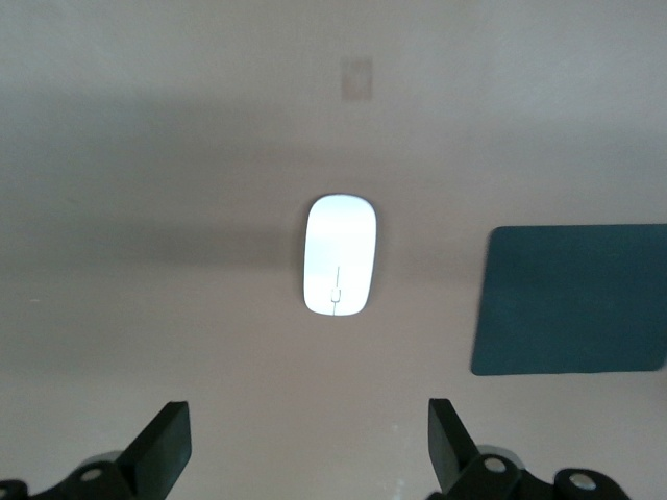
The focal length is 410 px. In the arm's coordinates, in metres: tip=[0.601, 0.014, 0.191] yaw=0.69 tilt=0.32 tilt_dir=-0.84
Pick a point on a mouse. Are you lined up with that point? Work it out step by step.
Mouse: at (341, 229)
Going straight down, the gripper lands at: (320, 237)
Error right in the image ≈ 0.017 m
Error up in the image ≈ 0.007 m
Image right, in the arm's axes = (cos(yaw), sin(yaw)) = (cos(0.69), sin(0.69)) = (0.771, 0.637)
Image up, in the arm's axes = (-sin(yaw), cos(yaw)) = (-0.637, 0.771)
Move = error right × image right + error up × image up = 0.017 × (0.771, 0.637) + 0.007 × (-0.637, 0.771) = (0.009, 0.016) m
New position = tip + move = (0.601, 0.014) + (0.009, 0.016) = (0.610, 0.030) m
Distance to move = √(0.009² + 0.016²) = 0.018 m
Lined up (within 0.02 m)? 0.018 < 0.02, so yes
